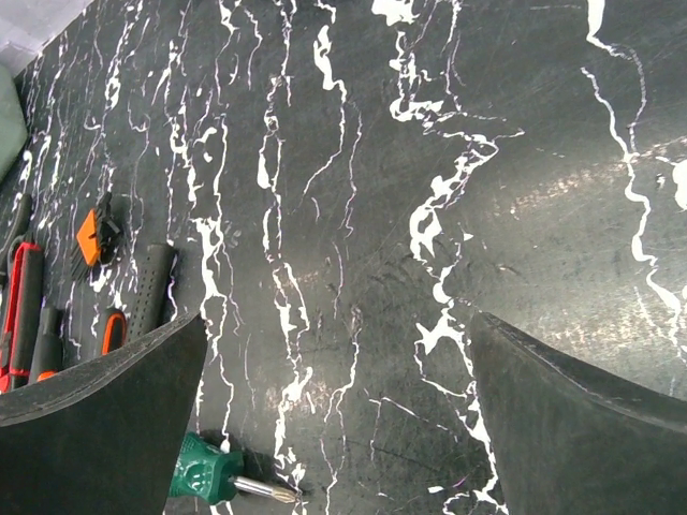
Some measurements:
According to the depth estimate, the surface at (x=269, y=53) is 335 mm from the camera.
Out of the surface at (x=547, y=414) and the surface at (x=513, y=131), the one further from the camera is the surface at (x=513, y=131).
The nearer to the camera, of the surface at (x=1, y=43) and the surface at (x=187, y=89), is the surface at (x=187, y=89).
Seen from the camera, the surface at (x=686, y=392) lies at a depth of 155 mm.
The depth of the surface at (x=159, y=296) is 317 mm.
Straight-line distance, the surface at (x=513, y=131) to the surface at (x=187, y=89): 280 mm.
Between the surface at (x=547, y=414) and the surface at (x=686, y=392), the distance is 97 mm.
